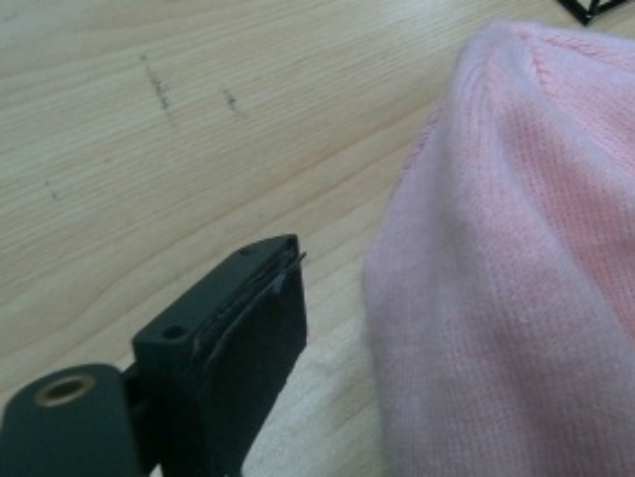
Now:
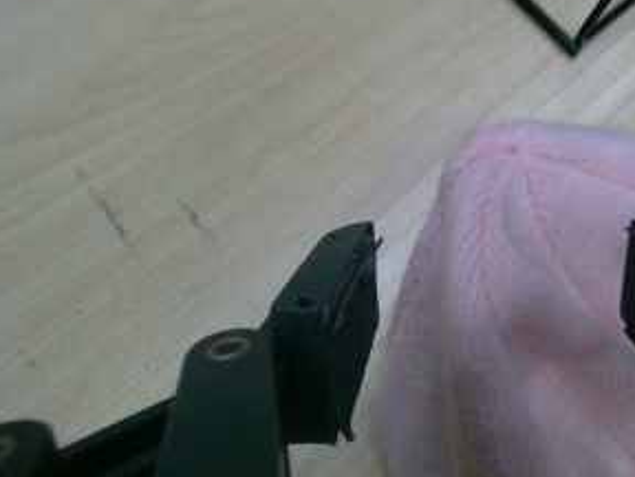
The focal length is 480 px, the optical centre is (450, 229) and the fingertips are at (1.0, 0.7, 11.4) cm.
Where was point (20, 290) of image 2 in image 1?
[64, 136]
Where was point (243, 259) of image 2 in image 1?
[266, 138]
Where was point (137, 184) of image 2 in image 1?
[189, 70]
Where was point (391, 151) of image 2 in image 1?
[415, 73]
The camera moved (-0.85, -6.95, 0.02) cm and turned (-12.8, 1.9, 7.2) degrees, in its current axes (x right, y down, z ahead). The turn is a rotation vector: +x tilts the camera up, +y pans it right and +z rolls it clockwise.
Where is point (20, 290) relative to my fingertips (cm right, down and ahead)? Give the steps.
In image 1: (64, 136)
Lens distortion: small
With the camera's turn undone = (64, 136) rotated by (12.8, -1.9, -7.2) degrees = (-4, 70)
Parallax in y = 70 − 290 = -220 px
Pixels from centre = 70 − 229 = -159 px
Depth = (focal length × move down − pixels from centre × move ahead) / parallax = (480 × (-6.95) − (-159) × 0.02) / (-220) = (-3336 − (-3.18)) / (-220) = -3332.82 / (-220) = 15.1 cm
Right of the camera ≈ -13.7 cm
Down from the camera ≈ 1.9 cm
From the fingertips = (right, down, depth) − fingertips = (-13.7, 1.9, 15.1) − (1.0, 0.7, 11.4) = (-14.7, 1.2, 3.7) cm
Between the fingers? no
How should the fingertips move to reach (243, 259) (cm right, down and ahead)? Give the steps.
In image 1: (266, 138)
Lens distortion: small
With the camera's turn undone = (266, 138) rotated by (12.8, -1.9, -7.2) degrees = (217, 46)
Parallax in y = 46 − 259 = -213 px
Pixels from centre = 46 − 229 = -183 px
Depth = (focal length × move down − pixels from centre × move ahead) / parallax = (480 × (-6.95) − (-183) × 0.02) / (-213) = (-3336 − (-3.66)) / (-213) = -3332.34 / (-213) = 15.6 cm
Right of the camera = (x − centre x) × depth / focal length = (243 − 450) × 15.6 / 480 = -6.7 cm
Down from the camera = (y − centre y) × depth / focal length = (259 − 229) × 15.6 / 480 = 1.0 cm
From the fingertips = (right, down, depth) − fingertips = (-6.7, 1.0, 15.6) − (1.0, 0.7, 11.4) = (-7.7, 0.3, 4.2) cm
Between the fingers? no
